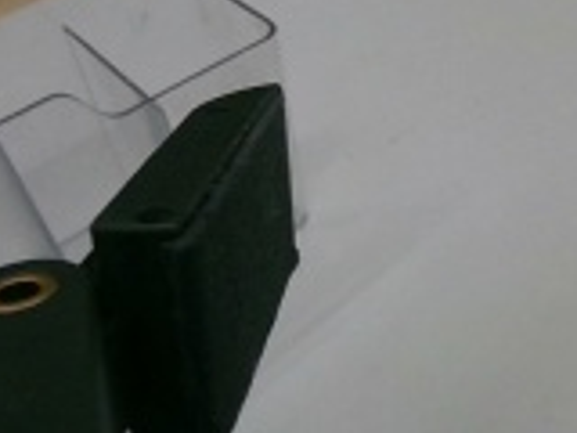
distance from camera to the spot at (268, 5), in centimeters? Depth: 41.6cm.
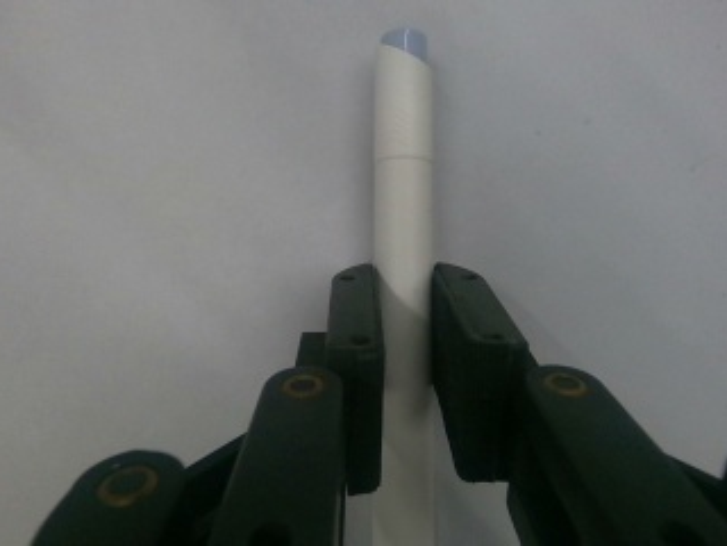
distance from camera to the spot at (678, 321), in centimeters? Depth: 11.6cm.
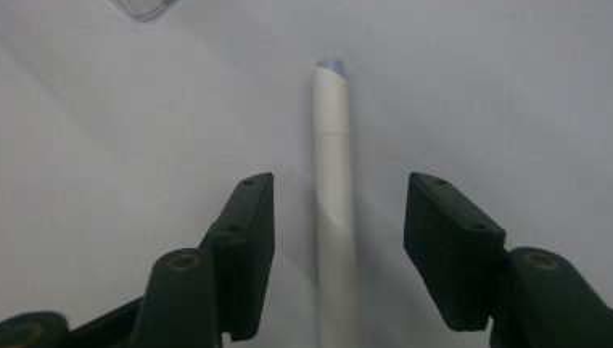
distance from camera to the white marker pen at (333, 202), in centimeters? Depth: 10.9cm.
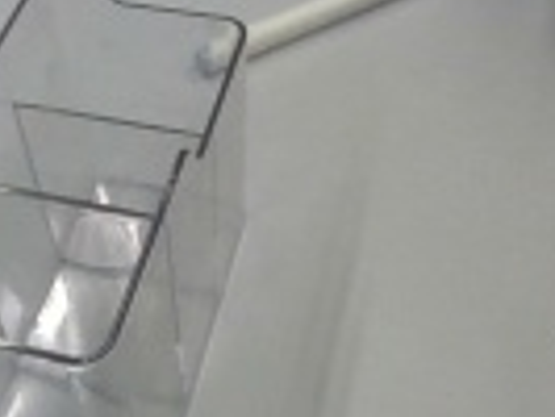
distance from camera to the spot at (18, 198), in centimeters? Depth: 23.5cm.
